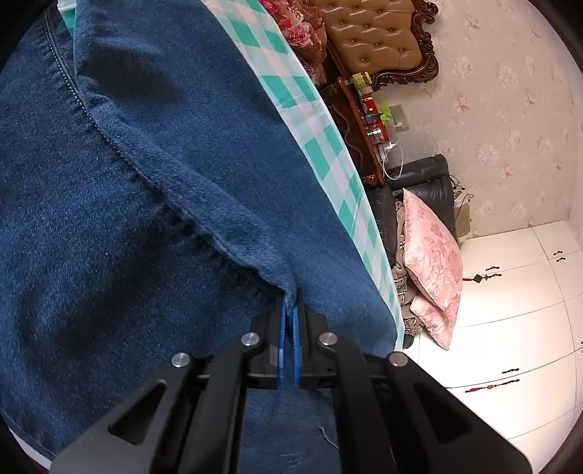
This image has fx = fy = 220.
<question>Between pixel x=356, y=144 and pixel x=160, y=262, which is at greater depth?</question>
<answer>Pixel x=356, y=144 is the more distant one.</answer>
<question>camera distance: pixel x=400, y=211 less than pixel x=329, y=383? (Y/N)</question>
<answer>N</answer>
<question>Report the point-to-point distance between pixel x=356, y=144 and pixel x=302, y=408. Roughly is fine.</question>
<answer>Close to 41 inches.</answer>
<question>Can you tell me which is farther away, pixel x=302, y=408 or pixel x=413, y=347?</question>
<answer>Pixel x=413, y=347 sits farther back.</answer>
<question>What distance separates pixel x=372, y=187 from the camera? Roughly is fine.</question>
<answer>Around 43 inches.</answer>
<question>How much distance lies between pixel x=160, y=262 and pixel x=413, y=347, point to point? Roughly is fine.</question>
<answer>About 59 inches.</answer>
